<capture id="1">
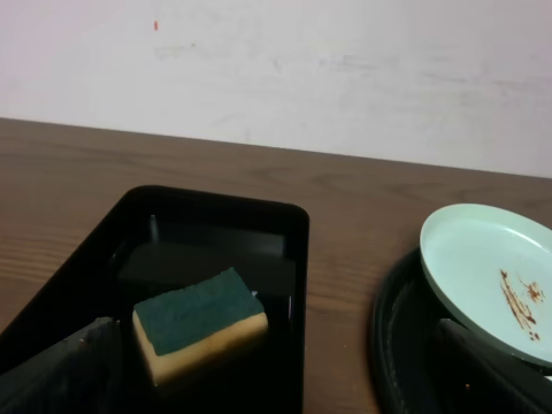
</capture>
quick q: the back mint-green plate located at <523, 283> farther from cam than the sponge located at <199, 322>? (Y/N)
Y
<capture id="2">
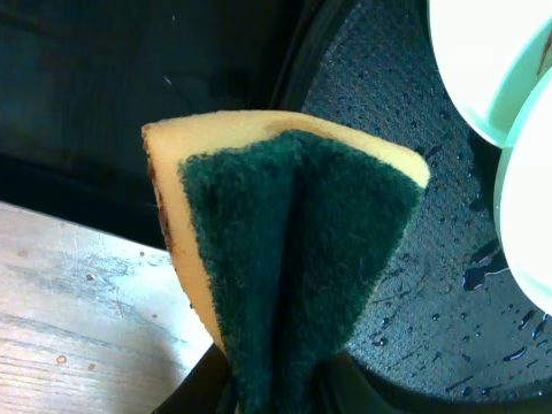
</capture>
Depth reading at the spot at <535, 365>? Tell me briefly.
Approximately 0.275 meters.
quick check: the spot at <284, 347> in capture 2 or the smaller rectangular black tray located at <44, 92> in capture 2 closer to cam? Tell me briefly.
Closer: the spot at <284, 347> in capture 2
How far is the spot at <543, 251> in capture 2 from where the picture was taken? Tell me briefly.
About 0.225 meters.
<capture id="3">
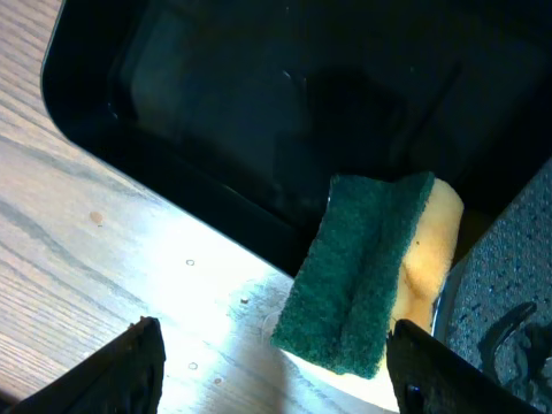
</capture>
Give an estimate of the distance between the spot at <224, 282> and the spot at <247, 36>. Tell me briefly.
roughly 0.133 meters
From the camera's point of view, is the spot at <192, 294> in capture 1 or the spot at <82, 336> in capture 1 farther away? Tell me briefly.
The spot at <192, 294> in capture 1.
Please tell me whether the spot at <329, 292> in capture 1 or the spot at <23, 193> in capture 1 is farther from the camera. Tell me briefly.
The spot at <23, 193> in capture 1 is further away.
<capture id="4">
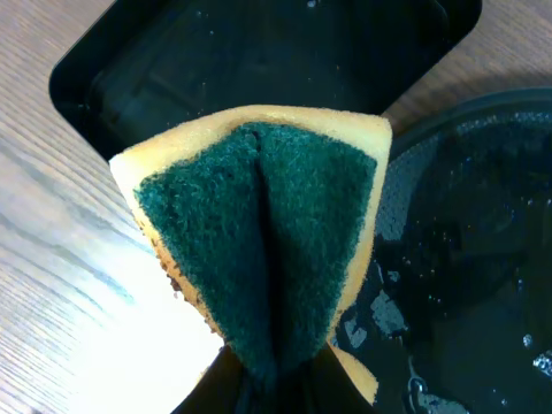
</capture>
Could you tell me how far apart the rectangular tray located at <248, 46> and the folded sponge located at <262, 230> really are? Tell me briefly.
Straight line: 0.266 meters.
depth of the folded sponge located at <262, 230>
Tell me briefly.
I'd estimate 0.070 meters.
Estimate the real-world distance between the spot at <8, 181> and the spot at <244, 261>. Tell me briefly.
Around 0.343 meters, point to point.
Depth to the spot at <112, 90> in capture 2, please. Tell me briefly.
Close to 0.190 meters.
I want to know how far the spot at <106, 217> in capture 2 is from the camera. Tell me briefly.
Maybe 0.207 meters.
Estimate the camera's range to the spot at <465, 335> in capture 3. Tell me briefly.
It's about 0.203 meters away.
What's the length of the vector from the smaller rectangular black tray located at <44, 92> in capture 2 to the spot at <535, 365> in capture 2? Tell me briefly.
About 0.367 meters.
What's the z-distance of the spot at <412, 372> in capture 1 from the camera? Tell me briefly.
I'd estimate 0.274 meters.
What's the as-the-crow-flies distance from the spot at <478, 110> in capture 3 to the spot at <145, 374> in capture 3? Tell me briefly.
0.172 meters or so.
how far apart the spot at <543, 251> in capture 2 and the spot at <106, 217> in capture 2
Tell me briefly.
Close to 0.259 meters.
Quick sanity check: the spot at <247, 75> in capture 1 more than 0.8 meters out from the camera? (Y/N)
N
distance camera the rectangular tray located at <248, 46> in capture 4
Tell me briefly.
Depth: 0.299 meters.
